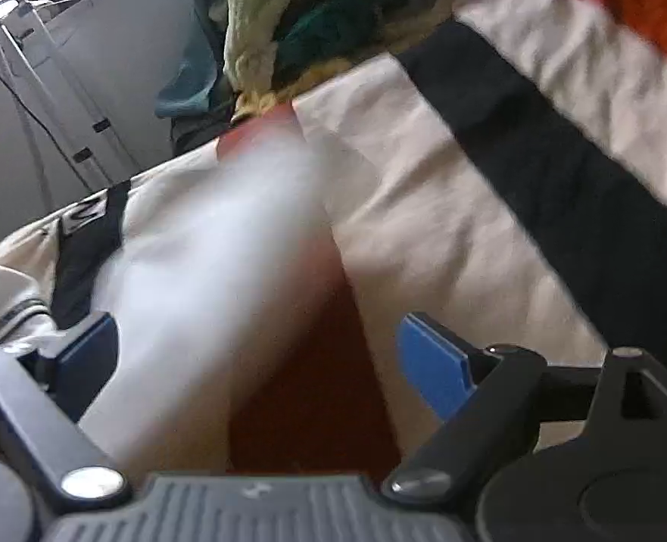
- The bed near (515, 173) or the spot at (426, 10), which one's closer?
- The bed near (515, 173)
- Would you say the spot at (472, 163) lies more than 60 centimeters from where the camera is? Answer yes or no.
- No
